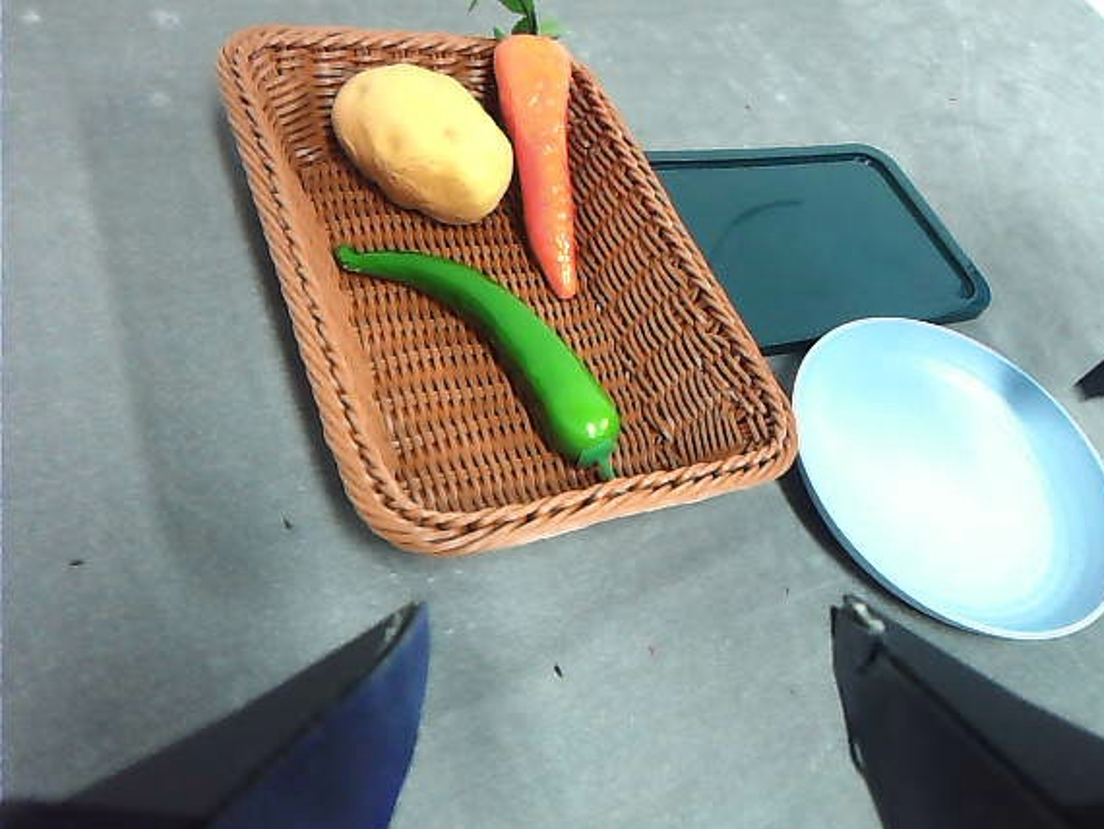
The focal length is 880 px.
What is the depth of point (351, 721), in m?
0.10
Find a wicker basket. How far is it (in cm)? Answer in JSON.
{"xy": [450, 469], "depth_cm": 37.7}
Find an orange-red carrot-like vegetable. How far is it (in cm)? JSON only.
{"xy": [531, 62], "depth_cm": 45.6}
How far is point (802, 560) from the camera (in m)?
0.43
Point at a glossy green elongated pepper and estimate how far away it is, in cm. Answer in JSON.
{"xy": [578, 415], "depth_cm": 37.6}
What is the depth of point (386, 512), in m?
0.30
